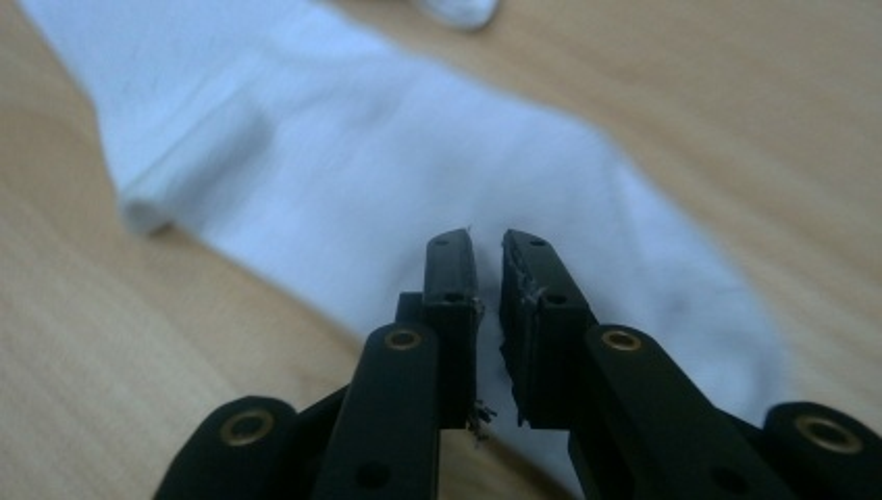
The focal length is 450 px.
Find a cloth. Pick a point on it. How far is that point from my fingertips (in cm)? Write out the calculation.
Where the fingertips would meet: pixel (476, 276), depth ~ 11.2 cm
Cloth: pixel (304, 142), depth ~ 14.1 cm
Ahead = object depth - fingertip depth = 14.1 - 11.2 = 2.9 cm
Right of the fingertips ~ -5.1 cm
Down from the fingertips ~ -4.0 cm
Distance = sqrt(ahead**2 + right**2 + down**2) = sqrt(2.9**2 + (-5.1)**2 + (-4.0)**2) = 7.1 cm
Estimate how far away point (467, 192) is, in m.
0.14
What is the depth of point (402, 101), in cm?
14.5
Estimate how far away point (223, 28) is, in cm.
15.6
